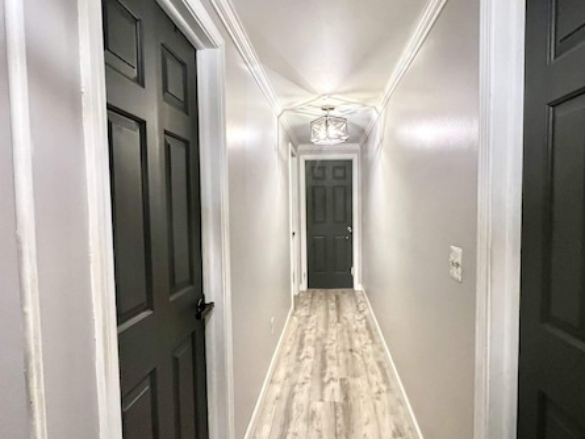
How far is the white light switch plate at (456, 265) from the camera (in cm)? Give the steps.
Endpoints: (456, 245), (455, 280)
Real span ≈ 13.3 cm
Span in the image = sqrt((456 - 455)^2 + (280 - 245)^2) = 35 px
Focal length ≈ 340 px
Depth = focal length * real span / span in the image = 340 * 13.3 / 35 = 129.2 cm
